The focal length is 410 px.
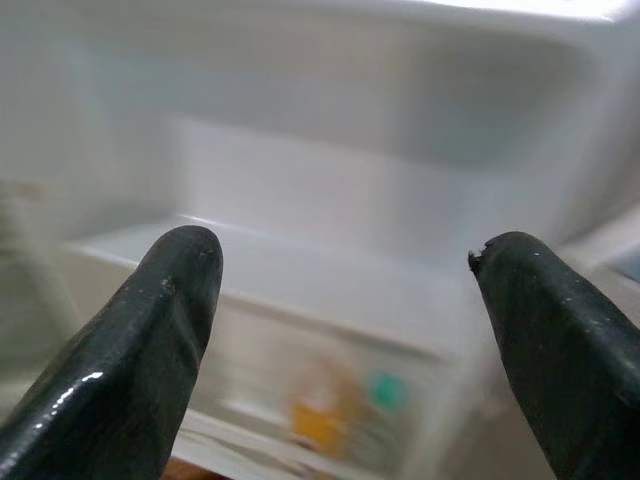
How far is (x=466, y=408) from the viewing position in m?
0.268

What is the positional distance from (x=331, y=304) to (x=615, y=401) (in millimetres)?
243

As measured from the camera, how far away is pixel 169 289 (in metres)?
0.070

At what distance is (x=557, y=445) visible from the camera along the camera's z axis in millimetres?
68

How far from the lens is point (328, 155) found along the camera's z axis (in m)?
0.264

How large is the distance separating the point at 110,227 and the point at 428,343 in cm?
27.9

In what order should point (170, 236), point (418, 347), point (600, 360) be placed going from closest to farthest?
point (600, 360)
point (170, 236)
point (418, 347)

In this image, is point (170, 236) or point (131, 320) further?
point (170, 236)

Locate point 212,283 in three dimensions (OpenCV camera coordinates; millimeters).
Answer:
(-24, 10, 91)

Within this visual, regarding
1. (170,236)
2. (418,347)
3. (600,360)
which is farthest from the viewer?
(418,347)

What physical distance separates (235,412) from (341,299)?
31.8 cm

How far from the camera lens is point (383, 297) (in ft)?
0.984

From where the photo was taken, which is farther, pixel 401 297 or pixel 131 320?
pixel 401 297

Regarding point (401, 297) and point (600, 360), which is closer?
point (600, 360)

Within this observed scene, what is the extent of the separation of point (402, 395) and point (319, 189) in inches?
8.12

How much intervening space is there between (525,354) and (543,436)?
0.047 ft

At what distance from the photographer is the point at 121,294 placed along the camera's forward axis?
0.068 m

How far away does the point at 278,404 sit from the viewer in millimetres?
496

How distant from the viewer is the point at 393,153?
25.2 cm

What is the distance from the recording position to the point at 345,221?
0.955ft

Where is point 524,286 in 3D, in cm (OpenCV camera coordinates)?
(4.1, 1.0, 8.0)

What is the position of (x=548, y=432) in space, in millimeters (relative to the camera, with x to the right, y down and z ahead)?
(41, 34, 70)

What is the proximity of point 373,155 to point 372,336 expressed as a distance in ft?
0.412
